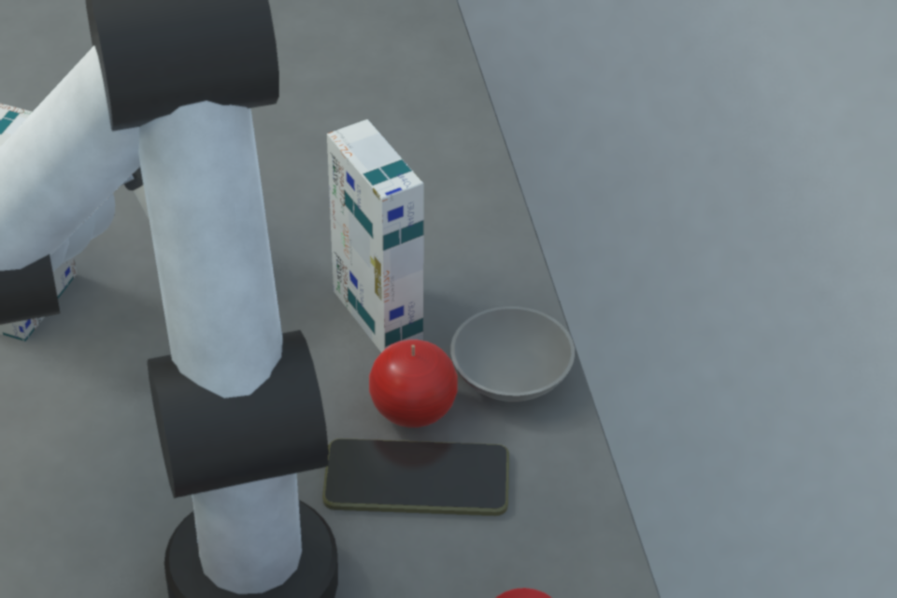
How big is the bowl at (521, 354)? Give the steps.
Actual size ≈ 10.1 cm
Edges: (451, 354), (574, 354)
Apparent size = 574 − 451 = 123 px
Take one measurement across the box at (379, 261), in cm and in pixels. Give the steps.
Actual size ≈ 19.2 cm
Edges: (373, 126), (383, 351)
Apparent size = √((383 − 373)² + (351 − 126)²) = 225 px
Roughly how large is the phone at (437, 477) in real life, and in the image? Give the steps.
Actual size ≈ 14.3 cm
Edges: (325, 473), (507, 480)
Apparent size = √((507 − 325)² + (480 − 473)²) = 182 px
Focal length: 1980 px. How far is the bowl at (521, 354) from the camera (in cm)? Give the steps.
Distance = focal length × actual size ÷ apparent size = 1980 × 10.1 ÷ 123 = 162.6 cm
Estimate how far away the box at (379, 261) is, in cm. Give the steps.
Distance = focal length × actual size ÷ apparent size = 1980 × 19.2 ÷ 225 = 169.0 cm
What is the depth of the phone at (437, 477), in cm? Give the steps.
Distance = focal length × actual size ÷ apparent size = 1980 × 14.3 ÷ 182 = 155.6 cm
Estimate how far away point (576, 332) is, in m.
2.609
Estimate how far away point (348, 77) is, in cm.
192.6
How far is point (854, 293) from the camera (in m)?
2.666
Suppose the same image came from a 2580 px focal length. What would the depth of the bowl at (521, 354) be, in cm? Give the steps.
Distance = focal length × actual size ÷ apparent size = 2580 × 10.1 ÷ 123 = 211.9 cm
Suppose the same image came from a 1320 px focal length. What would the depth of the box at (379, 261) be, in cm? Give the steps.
Distance = focal length × actual size ÷ apparent size = 1320 × 19.2 ÷ 225 = 112.6 cm
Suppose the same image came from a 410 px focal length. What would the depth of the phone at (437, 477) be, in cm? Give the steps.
Distance = focal length × actual size ÷ apparent size = 410 × 14.3 ÷ 182 = 32.2 cm
